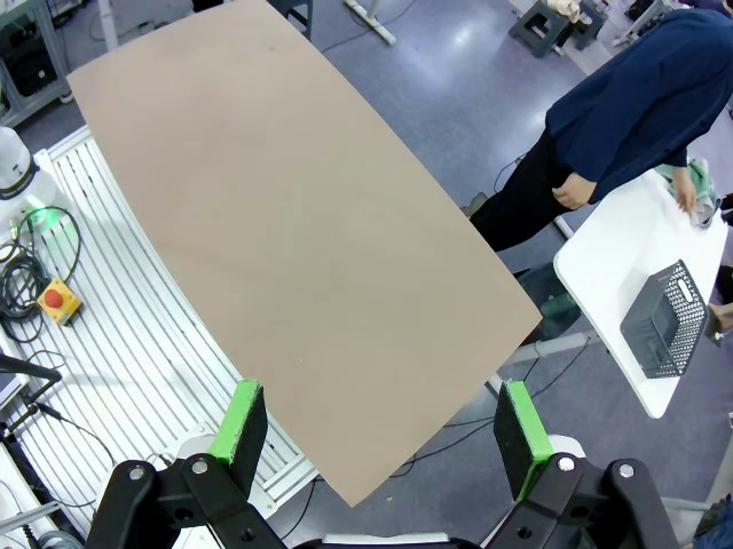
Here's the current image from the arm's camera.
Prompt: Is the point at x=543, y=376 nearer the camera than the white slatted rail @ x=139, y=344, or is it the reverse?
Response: Going with the white slatted rail @ x=139, y=344.

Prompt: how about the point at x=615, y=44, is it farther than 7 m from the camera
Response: Nope

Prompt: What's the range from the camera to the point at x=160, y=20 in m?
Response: Maybe 1.87 m.

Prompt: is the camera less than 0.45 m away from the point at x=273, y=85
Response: Nope

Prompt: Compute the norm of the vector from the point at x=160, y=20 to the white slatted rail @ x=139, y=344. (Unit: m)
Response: 2.13 m or so.

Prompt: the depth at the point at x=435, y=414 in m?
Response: About 0.78 m.

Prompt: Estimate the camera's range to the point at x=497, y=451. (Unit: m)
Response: Roughly 1.72 m from the viewpoint.

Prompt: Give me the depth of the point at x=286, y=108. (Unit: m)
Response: The camera is 0.89 m from the point at x=286, y=108.

